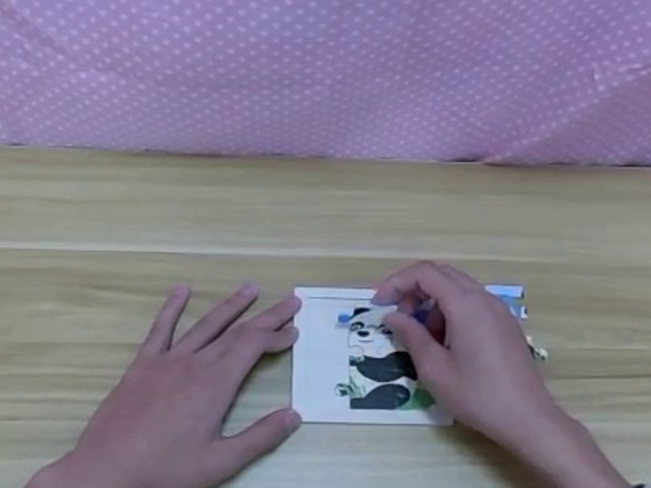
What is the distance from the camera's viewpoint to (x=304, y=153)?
0.630m

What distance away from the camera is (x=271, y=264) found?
57.5 centimetres

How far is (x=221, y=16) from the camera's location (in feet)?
1.539

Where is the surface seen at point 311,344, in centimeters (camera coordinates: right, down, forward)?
(-1.0, 7.8, 53.4)

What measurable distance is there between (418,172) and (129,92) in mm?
252

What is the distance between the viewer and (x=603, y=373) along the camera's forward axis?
541mm

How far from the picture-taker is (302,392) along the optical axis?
1.687ft

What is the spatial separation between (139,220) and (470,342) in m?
0.273

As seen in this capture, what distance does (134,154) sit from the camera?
0.625m

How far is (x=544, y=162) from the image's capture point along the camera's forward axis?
0.653 m

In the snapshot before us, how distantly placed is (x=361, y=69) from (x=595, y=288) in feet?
0.860

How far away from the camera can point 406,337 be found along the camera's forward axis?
0.503 metres

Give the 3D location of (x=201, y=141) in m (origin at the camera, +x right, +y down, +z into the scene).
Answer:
(-0.101, -0.094, 0.604)

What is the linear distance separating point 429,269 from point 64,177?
0.306 metres

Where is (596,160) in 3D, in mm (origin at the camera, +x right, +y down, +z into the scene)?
(240, -83, 655)

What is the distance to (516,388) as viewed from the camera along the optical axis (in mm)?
458

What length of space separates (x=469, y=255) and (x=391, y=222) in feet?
0.220
